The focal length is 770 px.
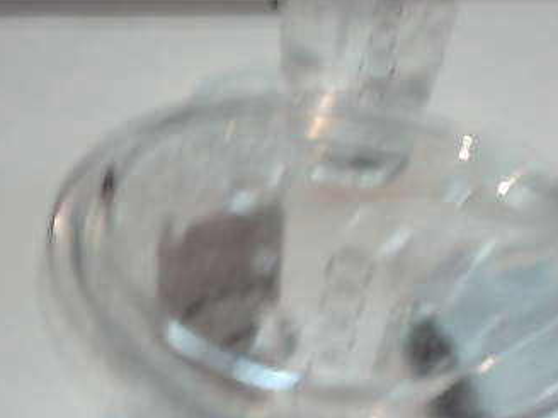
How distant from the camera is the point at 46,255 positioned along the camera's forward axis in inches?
11.52

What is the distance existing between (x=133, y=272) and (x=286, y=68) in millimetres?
245

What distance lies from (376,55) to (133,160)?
20.8cm

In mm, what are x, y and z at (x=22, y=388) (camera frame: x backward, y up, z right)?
(-237, -55, -79)

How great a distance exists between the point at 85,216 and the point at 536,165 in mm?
315

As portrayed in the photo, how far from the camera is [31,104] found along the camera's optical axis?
0.389 m

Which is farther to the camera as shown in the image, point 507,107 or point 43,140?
point 507,107

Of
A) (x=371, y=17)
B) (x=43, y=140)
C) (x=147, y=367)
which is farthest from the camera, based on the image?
(x=43, y=140)

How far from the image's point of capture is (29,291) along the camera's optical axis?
27.5 cm

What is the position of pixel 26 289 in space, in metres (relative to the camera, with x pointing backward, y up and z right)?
(-0.276, -0.029, -0.089)

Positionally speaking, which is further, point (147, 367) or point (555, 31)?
point (555, 31)

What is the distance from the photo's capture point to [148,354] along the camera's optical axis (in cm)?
9.9

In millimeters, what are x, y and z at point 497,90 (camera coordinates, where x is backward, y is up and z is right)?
(-467, 70, 131)

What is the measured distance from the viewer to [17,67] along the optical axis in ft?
1.377

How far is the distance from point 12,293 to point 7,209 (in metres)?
0.052

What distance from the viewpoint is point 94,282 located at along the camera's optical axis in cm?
10.8

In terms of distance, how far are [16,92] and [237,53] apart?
132mm

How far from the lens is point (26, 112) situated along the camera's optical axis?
380 millimetres

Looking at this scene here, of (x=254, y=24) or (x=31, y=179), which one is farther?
(x=254, y=24)

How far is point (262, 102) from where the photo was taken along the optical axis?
16.43 inches

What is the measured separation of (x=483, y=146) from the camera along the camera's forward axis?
0.398 meters

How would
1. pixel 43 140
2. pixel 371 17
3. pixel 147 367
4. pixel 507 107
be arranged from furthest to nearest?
pixel 507 107 > pixel 43 140 > pixel 371 17 > pixel 147 367

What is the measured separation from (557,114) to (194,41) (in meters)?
0.216
